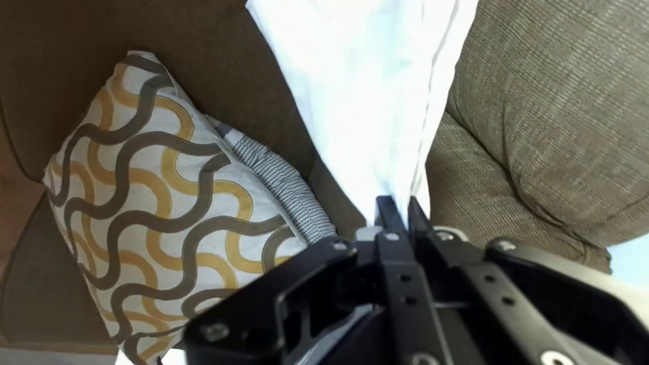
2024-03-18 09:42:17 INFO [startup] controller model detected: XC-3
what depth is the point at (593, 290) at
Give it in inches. 3.9
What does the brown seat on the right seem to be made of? It seems to be covered in a ribbed, corduroy-like fabric.
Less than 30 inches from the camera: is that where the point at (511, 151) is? yep
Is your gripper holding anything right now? Yes, it seems to be pinching a piece of white cloth.
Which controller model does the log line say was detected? XC-3
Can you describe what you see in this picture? A black gripper is holding up a white cloth over brown upholstered furniture, with a pillow with wavy brown and yellow lines on the left.
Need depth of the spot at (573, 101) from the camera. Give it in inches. 14.7
